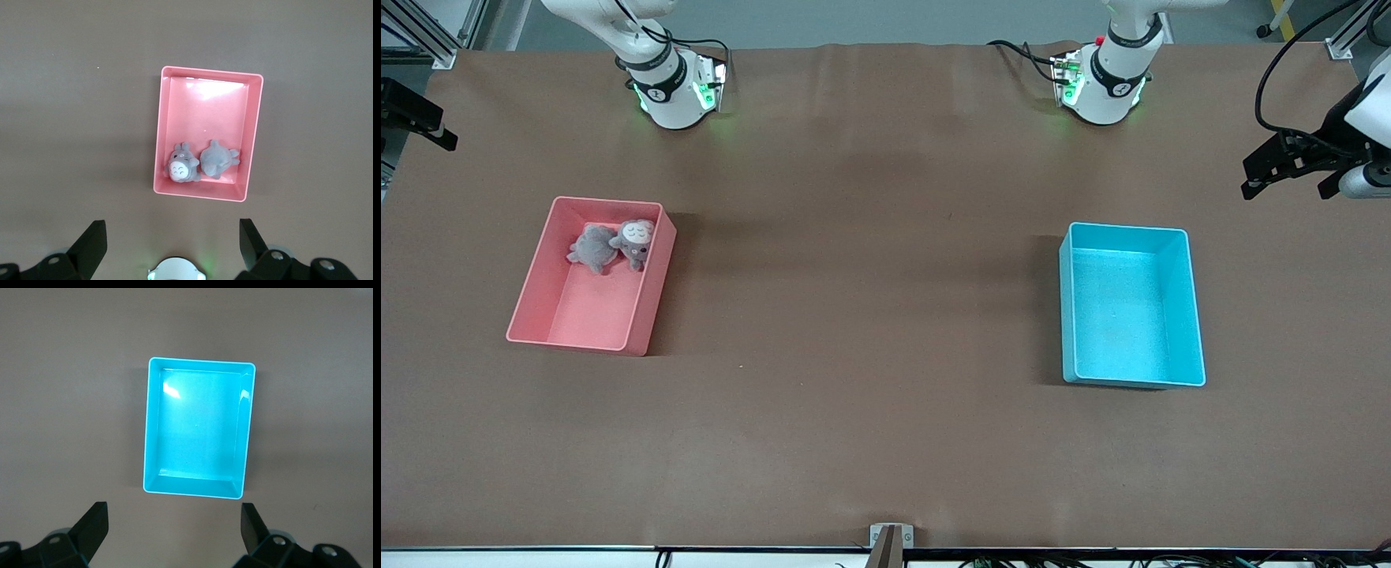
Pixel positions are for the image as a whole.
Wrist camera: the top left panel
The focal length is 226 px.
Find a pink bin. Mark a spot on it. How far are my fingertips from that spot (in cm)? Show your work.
Where the fingertips would meet: at (173, 223), depth ≈ 16.4 cm
Pink bin: at (203, 110), depth ≈ 64.2 cm
Ahead = object depth - fingertip depth = 64.2 - 16.4 = 47.8 cm
Right of the fingertips ≈ 5.6 cm
Down from the fingertips ≈ -14.6 cm
Distance = √(ahead² + right² + down²) = √(47.8² + 5.6² + (-14.6)²) = 50.3 cm
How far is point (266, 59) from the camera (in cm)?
60.6
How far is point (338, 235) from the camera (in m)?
0.691
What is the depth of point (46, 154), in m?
0.693
